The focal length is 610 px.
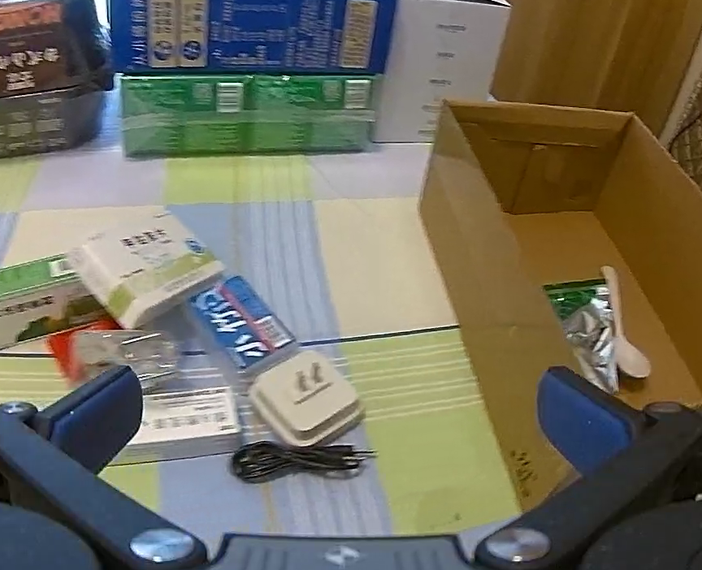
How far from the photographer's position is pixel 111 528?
6.5 centimetres

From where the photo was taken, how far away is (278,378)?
0.41 meters

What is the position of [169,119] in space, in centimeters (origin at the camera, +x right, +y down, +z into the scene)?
(-17.9, -16.1, 56.3)

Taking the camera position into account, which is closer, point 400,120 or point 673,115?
point 400,120

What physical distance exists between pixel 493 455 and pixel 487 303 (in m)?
0.11

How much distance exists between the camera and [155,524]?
0.219 ft

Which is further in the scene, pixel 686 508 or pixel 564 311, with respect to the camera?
pixel 564 311

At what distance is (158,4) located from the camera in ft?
1.59

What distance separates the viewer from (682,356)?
1.615ft

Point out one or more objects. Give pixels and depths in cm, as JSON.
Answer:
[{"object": "white square charger", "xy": [305, 395], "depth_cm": 39.7}, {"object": "checked tablecloth", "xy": [273, 211], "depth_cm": 56.5}]

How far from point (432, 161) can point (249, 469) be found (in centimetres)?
31.6

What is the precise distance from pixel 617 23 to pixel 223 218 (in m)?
0.70

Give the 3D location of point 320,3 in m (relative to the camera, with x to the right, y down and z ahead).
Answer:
(-0.028, -0.259, 0.519)

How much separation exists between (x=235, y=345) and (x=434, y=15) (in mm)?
385

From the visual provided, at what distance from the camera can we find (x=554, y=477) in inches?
13.23

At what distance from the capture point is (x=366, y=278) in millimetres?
521

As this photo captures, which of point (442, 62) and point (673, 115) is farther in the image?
point (673, 115)

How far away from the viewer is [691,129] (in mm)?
879
